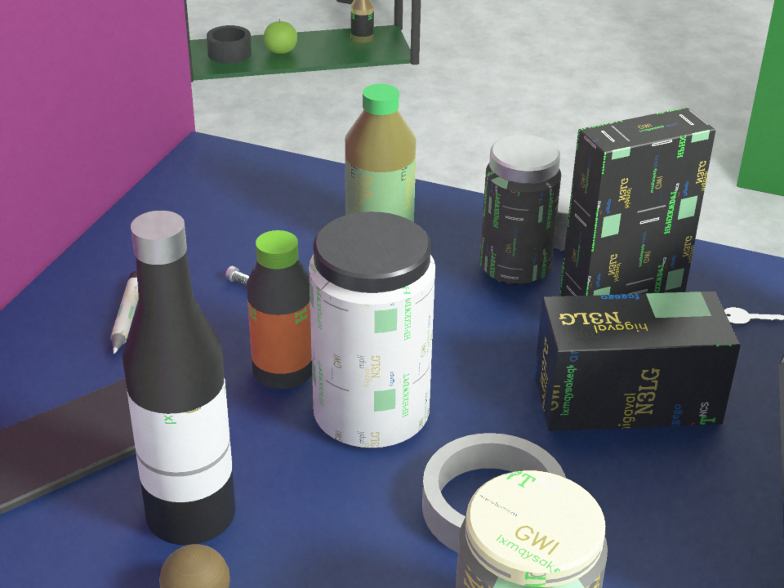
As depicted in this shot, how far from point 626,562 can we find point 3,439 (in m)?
0.44

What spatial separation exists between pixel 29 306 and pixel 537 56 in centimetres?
209.7

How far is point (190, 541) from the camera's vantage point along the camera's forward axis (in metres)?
0.83

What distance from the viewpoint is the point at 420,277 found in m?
0.83

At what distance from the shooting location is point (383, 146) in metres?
1.03

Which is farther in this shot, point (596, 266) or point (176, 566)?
point (596, 266)

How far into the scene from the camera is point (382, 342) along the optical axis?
84.0cm

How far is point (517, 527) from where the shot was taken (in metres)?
0.68

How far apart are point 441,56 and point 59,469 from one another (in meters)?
2.21

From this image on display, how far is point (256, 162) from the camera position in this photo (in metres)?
1.22

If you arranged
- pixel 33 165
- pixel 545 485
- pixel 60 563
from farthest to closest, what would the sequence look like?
1. pixel 33 165
2. pixel 60 563
3. pixel 545 485

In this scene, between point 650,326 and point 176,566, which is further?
point 650,326

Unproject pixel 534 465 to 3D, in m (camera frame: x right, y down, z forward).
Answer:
(0.098, 0.118, 0.869)

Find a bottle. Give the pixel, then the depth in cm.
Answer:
[380, 157], 103.6 cm

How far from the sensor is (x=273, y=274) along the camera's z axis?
0.90 meters

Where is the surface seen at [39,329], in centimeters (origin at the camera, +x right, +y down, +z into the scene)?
(-28.1, 2.8, 100.9)

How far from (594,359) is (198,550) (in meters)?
0.30

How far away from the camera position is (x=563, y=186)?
8.163 ft
